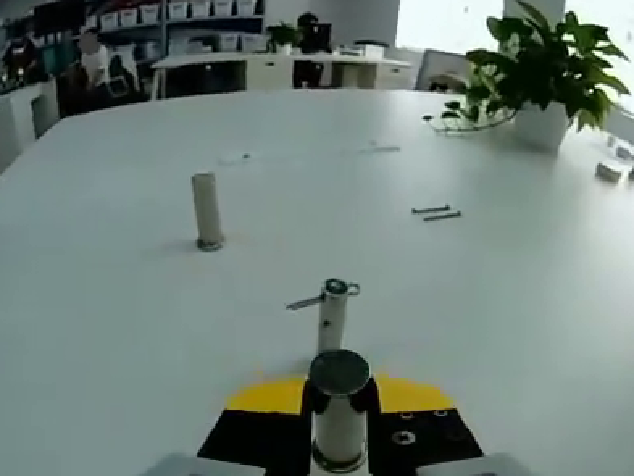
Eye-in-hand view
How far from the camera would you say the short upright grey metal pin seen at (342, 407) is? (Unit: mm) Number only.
100
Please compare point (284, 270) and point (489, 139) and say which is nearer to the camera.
point (284, 270)
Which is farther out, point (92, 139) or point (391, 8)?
point (391, 8)
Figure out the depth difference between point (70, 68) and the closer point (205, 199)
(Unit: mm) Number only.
2521
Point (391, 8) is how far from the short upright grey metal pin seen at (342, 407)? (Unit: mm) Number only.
4764
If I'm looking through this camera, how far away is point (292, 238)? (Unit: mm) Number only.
312
